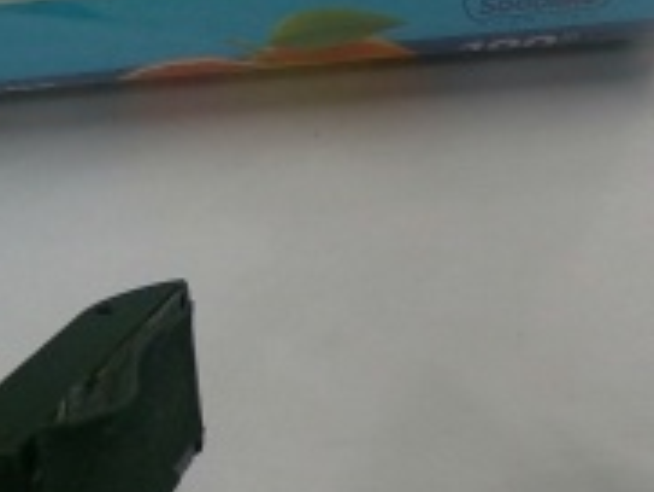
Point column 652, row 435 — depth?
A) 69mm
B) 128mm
B
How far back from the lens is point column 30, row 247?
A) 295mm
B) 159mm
B
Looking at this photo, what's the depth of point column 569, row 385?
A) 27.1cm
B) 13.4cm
B
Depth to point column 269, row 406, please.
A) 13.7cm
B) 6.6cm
A
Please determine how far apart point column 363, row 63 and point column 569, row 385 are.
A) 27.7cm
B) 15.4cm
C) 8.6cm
C
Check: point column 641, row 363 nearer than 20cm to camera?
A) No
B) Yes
B
